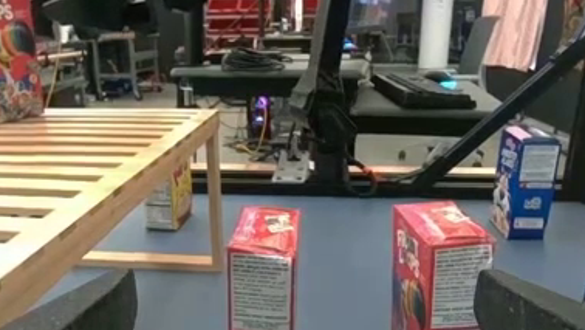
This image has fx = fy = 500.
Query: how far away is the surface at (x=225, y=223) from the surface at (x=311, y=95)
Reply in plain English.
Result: approx 9 inches
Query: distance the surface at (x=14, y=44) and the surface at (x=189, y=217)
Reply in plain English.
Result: Close to 12 inches.
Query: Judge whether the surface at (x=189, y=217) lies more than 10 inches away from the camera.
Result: Yes
